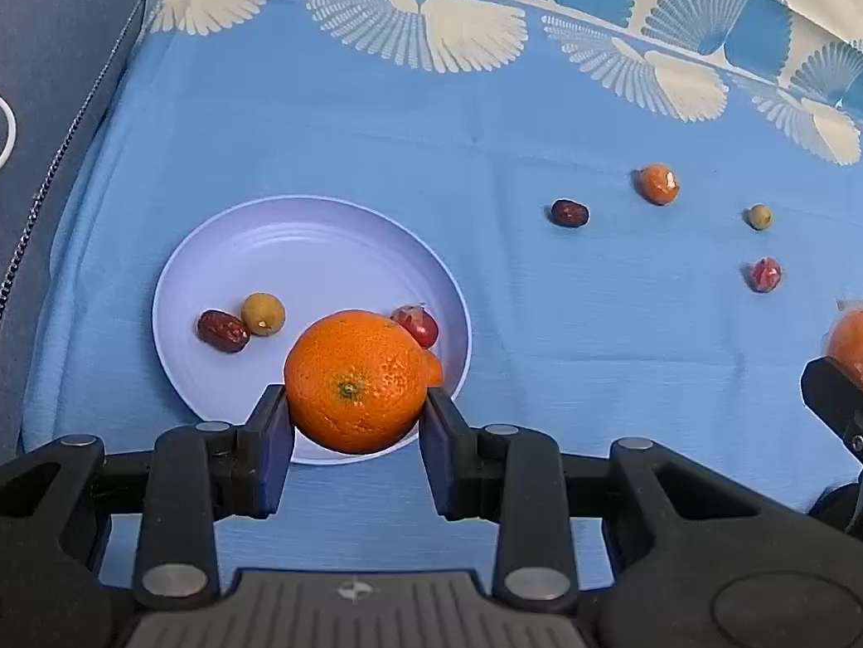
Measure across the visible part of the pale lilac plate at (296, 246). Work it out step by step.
Actual span ≈ 20.1 cm
Edge pixels: (153, 323), (457, 285)
Apparent span = √((457 - 153)² + (323 - 285)²) = 306 px
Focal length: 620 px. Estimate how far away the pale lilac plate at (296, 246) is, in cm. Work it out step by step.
Depth = focal length · actual span / apparent span = 620 · 20.1 / 306 = 40.7 cm
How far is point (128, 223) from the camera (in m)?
0.422
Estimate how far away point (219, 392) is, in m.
0.355
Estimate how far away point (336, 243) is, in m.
0.440
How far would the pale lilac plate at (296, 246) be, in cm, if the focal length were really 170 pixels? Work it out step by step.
Depth = focal length · actual span / apparent span = 170 · 20.1 / 306 = 11.2 cm
